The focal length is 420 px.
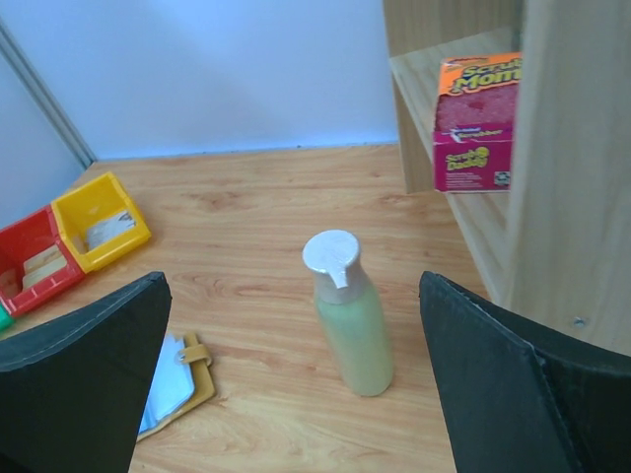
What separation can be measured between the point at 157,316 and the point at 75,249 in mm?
608

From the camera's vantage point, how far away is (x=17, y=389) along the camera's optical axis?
0.07 metres

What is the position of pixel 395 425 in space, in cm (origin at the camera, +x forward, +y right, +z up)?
(41.5, 7.7, -18.3)

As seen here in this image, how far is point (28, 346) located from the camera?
81 mm

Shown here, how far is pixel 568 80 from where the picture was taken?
0.14 meters

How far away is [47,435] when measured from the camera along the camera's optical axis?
7.5 centimetres

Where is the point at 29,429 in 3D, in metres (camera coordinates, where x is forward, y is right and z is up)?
(0.070, -0.050, -0.033)

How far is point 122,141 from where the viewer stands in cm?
96.9

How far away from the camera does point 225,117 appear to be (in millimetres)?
848

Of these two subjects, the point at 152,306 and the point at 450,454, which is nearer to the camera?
the point at 152,306

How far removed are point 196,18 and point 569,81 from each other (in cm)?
72.3

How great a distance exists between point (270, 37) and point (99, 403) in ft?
2.35

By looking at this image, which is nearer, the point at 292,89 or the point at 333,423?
the point at 333,423

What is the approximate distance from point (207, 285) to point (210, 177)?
0.29 metres

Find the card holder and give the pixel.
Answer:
(198, 378)

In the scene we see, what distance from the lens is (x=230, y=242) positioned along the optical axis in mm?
668

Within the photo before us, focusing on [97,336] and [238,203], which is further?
[238,203]

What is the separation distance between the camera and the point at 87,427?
9.0cm
